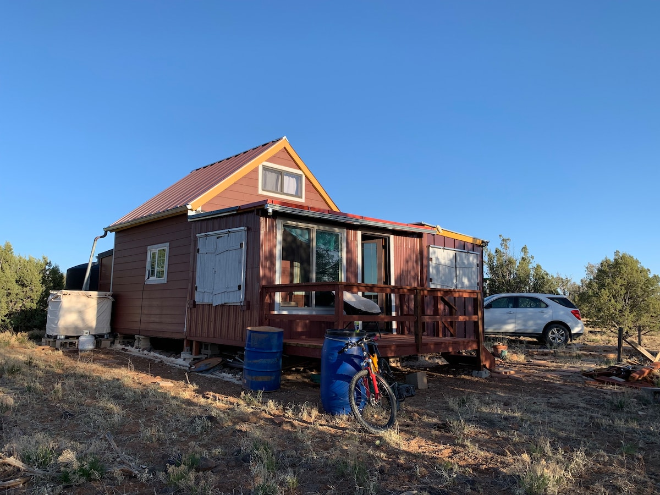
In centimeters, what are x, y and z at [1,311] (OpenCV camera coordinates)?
(-989, 193, 1366)

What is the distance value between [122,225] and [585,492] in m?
11.6

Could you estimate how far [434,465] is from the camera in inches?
152

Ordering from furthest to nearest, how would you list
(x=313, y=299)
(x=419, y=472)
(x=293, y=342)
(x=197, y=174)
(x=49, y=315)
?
(x=197, y=174) → (x=49, y=315) → (x=313, y=299) → (x=293, y=342) → (x=419, y=472)

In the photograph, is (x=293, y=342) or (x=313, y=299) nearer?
(x=293, y=342)

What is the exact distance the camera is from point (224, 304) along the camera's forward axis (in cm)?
872

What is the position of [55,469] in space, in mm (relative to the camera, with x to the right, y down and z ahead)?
(-2162, 1754, 3578)

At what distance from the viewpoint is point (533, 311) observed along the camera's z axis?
1299 cm

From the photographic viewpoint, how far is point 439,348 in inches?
308

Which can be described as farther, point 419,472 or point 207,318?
point 207,318

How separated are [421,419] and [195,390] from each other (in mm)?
3505

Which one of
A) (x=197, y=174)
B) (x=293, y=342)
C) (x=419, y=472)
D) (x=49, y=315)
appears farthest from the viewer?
(x=197, y=174)

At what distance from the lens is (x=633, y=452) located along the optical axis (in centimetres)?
420

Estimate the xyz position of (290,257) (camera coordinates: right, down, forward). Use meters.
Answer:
(-0.74, 0.18, 8.57)

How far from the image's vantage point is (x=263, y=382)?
21.8 ft

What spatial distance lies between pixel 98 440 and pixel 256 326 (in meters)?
3.30

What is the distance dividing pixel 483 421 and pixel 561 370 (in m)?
4.90

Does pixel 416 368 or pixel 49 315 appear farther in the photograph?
pixel 49 315

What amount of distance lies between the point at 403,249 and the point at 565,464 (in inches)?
267

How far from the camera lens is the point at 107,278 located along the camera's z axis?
44.2ft

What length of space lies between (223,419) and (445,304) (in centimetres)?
721

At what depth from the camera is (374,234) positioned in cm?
988

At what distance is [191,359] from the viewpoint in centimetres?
931
